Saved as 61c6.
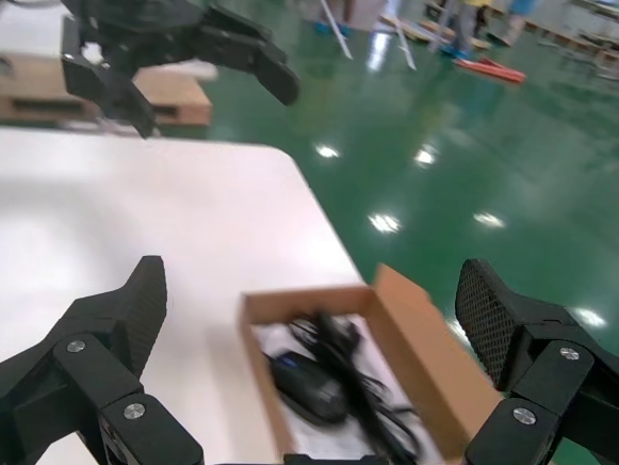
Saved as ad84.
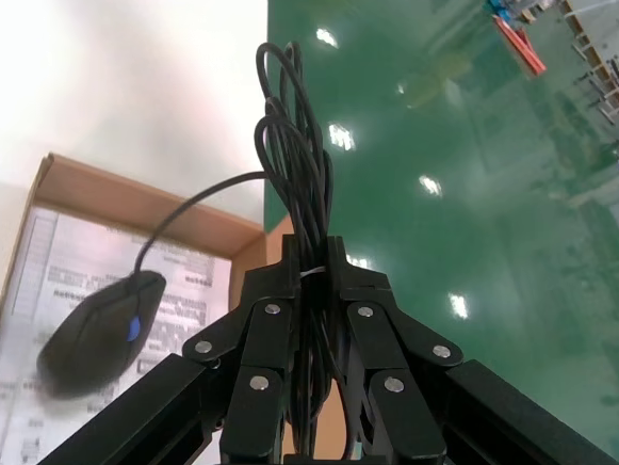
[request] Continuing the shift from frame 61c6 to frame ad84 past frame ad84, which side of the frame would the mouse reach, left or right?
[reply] Left.
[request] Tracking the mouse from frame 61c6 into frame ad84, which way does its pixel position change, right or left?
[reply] Left.
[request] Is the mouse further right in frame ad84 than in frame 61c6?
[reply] No.
